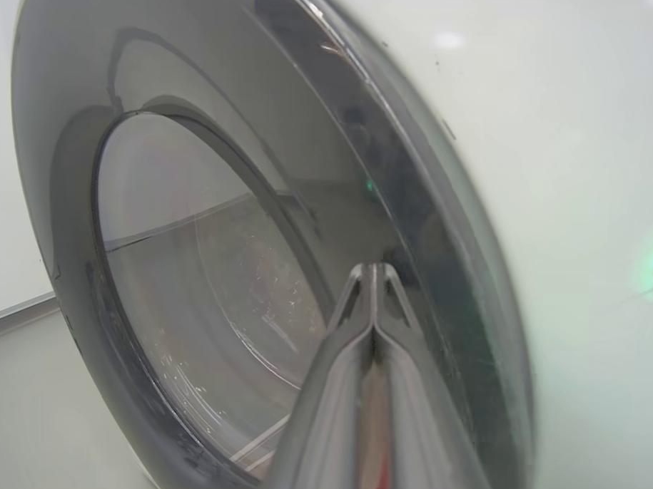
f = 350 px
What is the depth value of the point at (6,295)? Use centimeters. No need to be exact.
86 centimetres
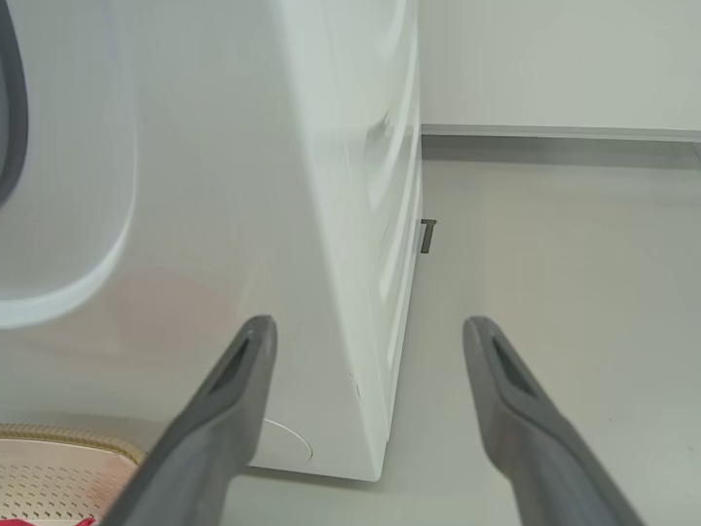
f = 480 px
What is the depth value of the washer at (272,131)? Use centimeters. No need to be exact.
19 centimetres
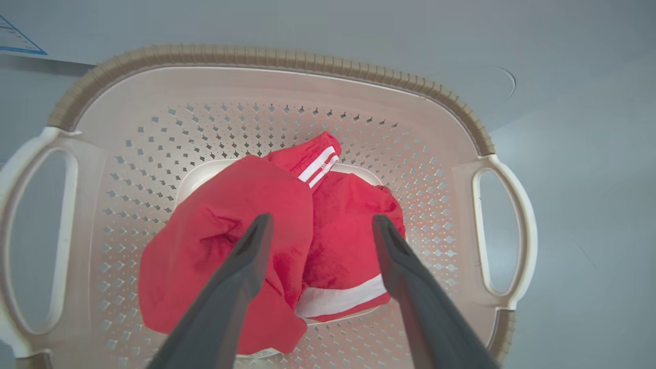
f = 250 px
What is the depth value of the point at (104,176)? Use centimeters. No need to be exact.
16 centimetres
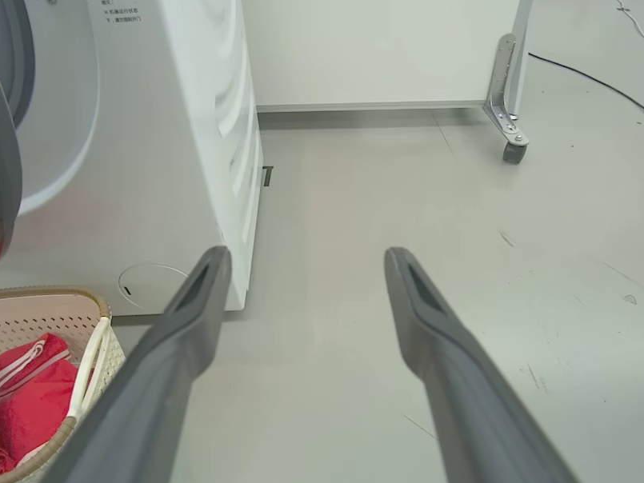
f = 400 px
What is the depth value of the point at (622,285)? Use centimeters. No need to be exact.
64 centimetres
